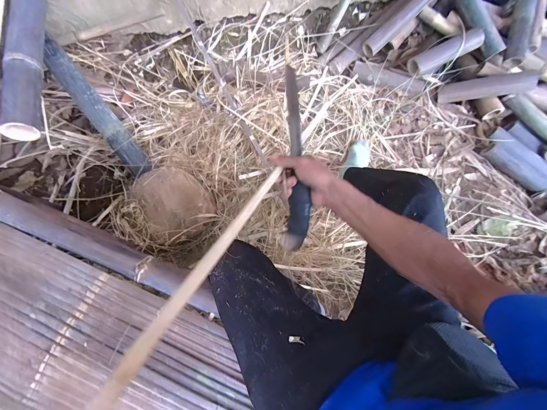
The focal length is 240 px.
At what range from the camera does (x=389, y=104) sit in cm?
109.4

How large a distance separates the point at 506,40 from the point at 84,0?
1690 millimetres

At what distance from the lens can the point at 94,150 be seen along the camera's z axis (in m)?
0.936

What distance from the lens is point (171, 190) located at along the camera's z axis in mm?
778

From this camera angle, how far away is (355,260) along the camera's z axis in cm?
91.0

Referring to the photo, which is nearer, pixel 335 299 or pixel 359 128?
pixel 335 299

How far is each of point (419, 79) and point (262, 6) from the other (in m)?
0.756

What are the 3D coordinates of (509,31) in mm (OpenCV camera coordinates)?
(945, -693, 977)

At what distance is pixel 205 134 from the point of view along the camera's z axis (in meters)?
0.915

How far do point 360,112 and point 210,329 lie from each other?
3.306 feet

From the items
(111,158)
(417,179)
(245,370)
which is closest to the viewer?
(245,370)

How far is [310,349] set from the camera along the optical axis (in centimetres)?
45.2

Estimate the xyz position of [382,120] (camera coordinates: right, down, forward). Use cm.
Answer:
(48.0, -37.3, 107.6)

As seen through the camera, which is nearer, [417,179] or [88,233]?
[417,179]

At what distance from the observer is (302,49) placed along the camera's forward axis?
108.4cm

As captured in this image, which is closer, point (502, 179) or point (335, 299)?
point (335, 299)

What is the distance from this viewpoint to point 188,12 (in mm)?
1040

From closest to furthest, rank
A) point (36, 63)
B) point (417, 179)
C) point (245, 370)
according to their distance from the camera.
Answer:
point (245, 370), point (417, 179), point (36, 63)

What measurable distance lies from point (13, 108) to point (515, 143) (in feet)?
5.749

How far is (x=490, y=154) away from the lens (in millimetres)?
1031

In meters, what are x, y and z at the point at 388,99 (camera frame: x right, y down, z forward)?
(0.513, -0.470, 1.092)

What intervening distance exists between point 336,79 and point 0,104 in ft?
3.805

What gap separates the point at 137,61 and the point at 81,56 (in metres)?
0.209
